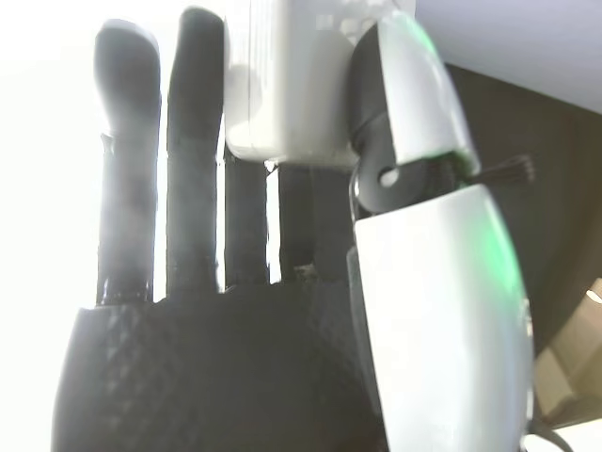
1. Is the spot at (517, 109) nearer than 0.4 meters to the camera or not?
No
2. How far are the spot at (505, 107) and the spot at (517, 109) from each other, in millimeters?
24 millimeters
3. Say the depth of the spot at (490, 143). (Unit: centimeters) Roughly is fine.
61 centimeters
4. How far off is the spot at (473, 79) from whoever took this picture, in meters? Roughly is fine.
0.58 meters
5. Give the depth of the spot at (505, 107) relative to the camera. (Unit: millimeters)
584 millimeters
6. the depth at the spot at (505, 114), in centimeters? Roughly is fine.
59 centimeters
